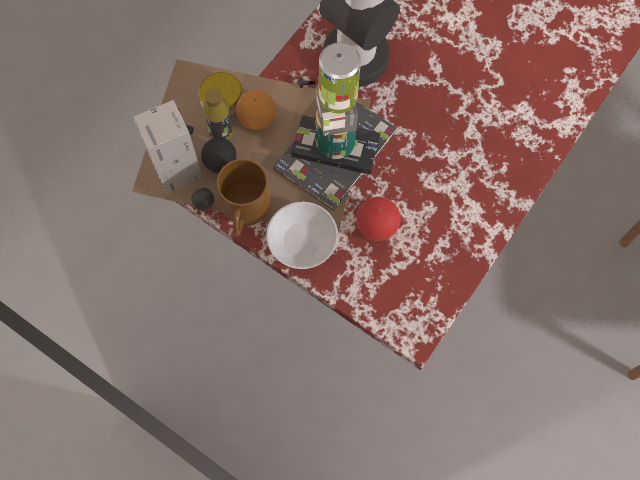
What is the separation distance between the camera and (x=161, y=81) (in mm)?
2658

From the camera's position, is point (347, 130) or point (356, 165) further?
point (356, 165)

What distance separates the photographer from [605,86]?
173.0 centimetres

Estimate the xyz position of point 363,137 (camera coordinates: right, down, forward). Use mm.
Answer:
(82, -194, 1651)

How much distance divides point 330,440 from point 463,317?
49.7cm

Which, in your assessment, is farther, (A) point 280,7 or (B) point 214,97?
(A) point 280,7

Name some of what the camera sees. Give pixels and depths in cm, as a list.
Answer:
- bottle [217,115]: 158.6 cm
- bowl [302,235]: 161.7 cm

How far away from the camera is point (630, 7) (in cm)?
179.2

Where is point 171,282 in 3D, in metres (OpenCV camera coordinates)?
(-0.415, 0.119, 2.444)

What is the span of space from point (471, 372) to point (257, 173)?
1045mm

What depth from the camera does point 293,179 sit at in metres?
1.64

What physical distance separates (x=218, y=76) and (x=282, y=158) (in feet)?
0.68

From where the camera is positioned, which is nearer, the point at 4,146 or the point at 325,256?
the point at 325,256

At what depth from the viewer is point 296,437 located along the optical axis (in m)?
2.30

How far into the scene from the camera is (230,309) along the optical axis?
7.934 ft

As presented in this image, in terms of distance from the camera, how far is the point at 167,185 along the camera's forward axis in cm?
161.8

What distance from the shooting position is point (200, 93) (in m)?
1.68

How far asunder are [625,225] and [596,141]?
10.71 inches
